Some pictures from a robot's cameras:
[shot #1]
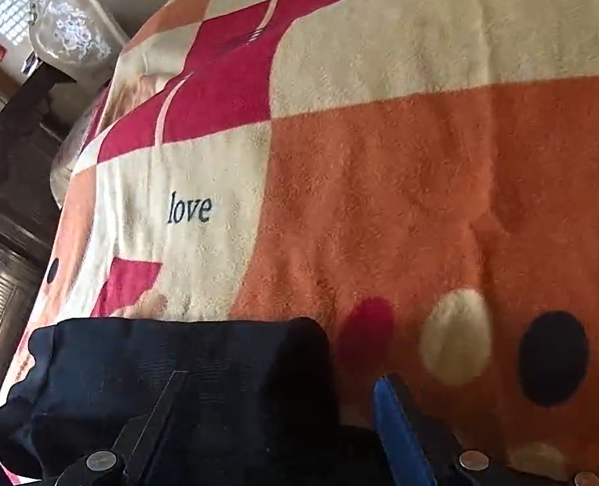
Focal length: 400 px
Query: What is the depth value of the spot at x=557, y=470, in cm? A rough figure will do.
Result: around 9 cm
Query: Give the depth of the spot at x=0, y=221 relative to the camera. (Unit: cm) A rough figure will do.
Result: around 184 cm
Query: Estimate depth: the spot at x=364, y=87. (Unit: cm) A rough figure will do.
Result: around 21 cm
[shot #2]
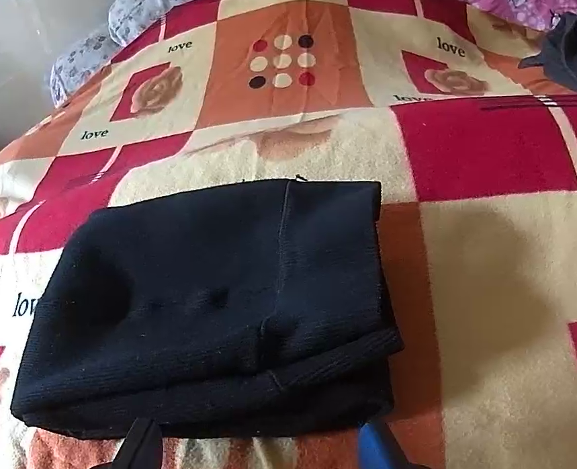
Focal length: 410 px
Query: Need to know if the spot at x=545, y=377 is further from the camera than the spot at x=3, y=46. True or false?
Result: false
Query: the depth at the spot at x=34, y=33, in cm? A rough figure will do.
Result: around 117 cm
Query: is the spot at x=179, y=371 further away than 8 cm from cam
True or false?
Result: true
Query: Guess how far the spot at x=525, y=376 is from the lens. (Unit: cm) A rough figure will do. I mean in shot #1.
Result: around 12 cm
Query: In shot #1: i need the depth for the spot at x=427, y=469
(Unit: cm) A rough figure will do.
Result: around 7 cm
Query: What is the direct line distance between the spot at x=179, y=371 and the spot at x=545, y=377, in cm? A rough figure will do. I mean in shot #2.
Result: around 18 cm
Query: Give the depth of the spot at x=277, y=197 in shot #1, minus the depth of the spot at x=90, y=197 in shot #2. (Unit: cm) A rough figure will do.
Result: -13 cm
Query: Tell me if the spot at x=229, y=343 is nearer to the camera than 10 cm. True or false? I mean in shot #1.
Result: false
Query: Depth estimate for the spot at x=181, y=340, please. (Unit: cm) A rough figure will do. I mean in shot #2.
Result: around 18 cm
